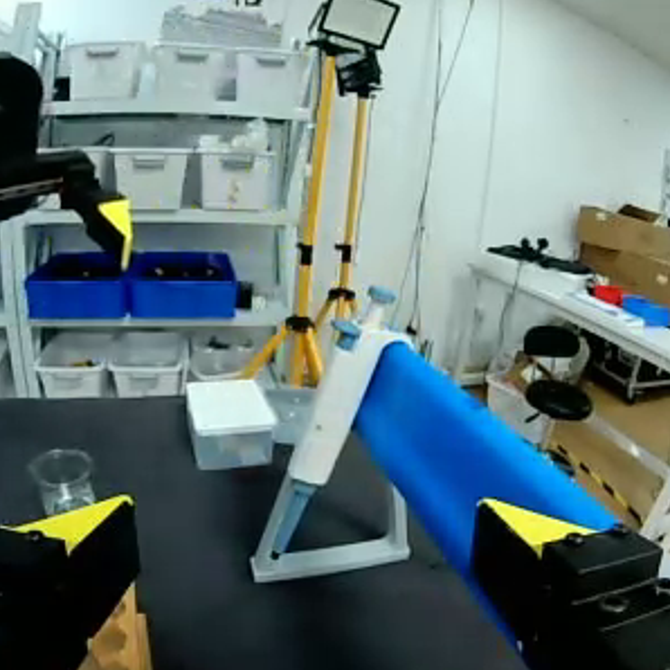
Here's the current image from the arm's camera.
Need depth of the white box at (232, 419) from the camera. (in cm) 59.0
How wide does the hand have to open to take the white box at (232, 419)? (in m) 0.105
